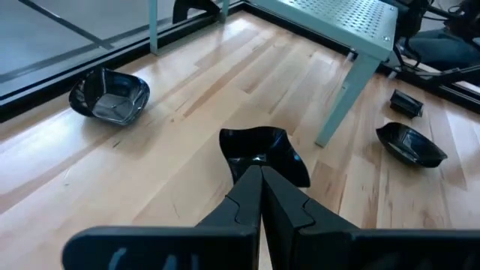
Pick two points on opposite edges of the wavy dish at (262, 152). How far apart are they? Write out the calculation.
Real size ≈ 8.9 cm
Edge pixels: (222, 153), (300, 157)
Size in pixels = √((300 - 222)² + (157 - 153)²) = 78 px
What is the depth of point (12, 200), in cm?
21.0
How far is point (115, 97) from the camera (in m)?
0.31
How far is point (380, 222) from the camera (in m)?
0.28
